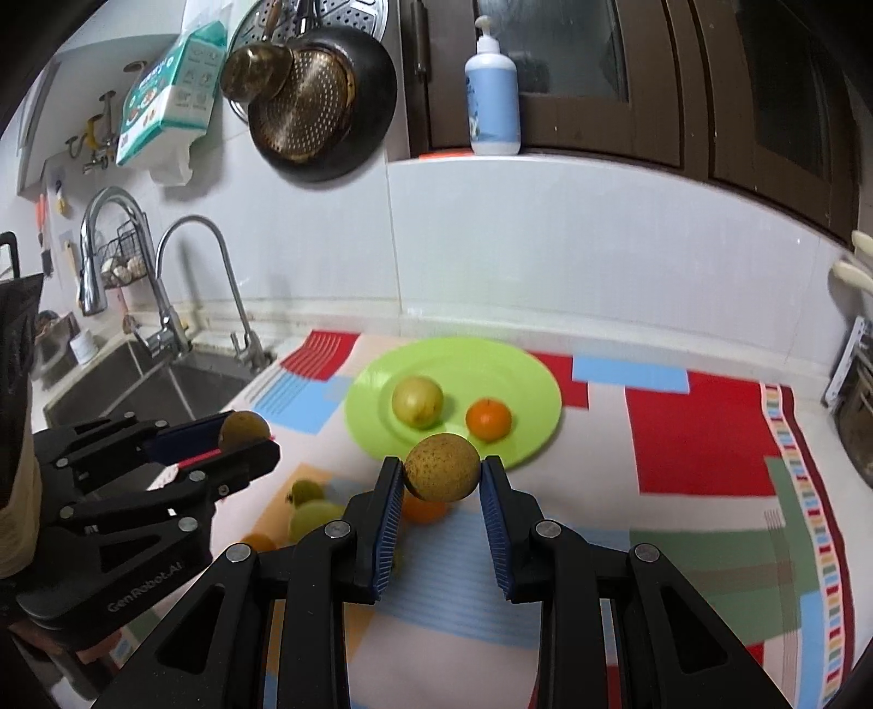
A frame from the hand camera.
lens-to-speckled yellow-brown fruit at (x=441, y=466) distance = 11.1 centimeters.
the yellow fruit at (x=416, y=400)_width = 4.7 centimeters.
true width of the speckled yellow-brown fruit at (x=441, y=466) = 2.7 centimeters.
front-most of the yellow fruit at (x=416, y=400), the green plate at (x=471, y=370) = The yellow fruit.
